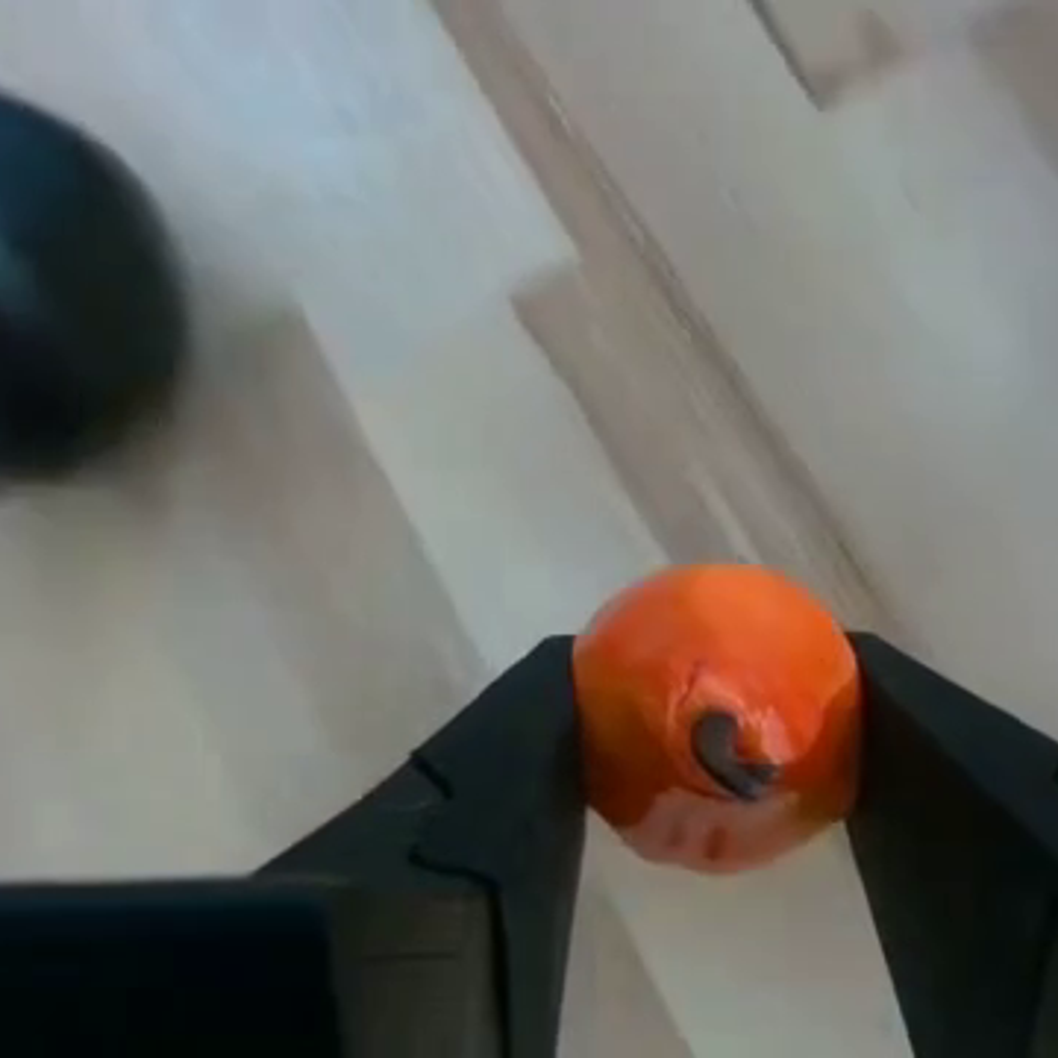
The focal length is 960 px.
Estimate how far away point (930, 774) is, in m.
0.078
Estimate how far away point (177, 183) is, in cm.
16.5
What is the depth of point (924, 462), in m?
0.142
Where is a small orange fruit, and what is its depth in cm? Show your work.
Location: (712, 656)
Opposite edges: (715, 565), (715, 871)
Size in pixels = 871 − 565 = 306 px
Actual size ≈ 2.9 cm
Distance = focal length × actual size ÷ size in pixels = 960 × 2.9 ÷ 306 = 9.1 cm
